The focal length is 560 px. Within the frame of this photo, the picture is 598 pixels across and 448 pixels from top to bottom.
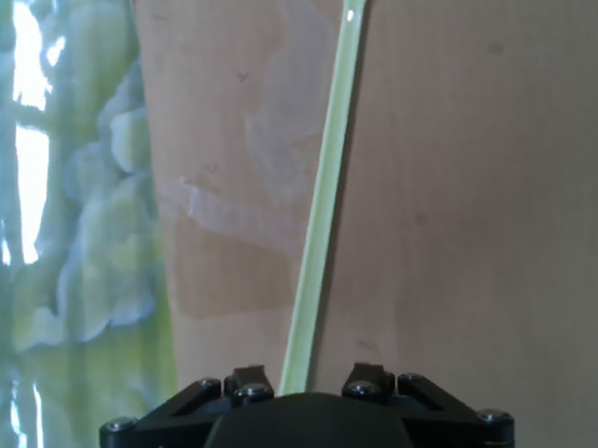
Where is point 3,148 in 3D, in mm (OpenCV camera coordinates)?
(-155, -40, 302)

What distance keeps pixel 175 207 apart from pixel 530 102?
187mm

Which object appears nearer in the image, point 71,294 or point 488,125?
point 488,125

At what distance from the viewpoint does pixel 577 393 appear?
10.92 inches

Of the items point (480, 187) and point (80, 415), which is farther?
point (80, 415)

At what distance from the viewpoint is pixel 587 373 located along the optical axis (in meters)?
0.277

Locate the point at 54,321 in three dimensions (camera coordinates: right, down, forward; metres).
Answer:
(-0.128, 0.051, 0.301)

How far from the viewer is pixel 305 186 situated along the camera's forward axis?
0.934 feet

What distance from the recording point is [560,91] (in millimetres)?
277

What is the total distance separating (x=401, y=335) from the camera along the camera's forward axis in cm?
28.3

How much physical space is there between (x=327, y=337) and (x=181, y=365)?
0.251ft

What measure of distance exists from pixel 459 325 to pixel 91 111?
0.218m

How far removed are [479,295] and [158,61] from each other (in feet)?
0.661

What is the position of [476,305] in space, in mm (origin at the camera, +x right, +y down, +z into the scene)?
(89, 41, 280)

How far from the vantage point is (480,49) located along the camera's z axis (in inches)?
11.01

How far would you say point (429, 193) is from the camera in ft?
0.923

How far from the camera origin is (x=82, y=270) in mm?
299

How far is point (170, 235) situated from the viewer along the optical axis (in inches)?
11.51

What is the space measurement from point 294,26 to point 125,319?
17.4 cm

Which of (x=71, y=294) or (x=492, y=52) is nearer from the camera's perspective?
(x=492, y=52)

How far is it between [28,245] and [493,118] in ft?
0.816
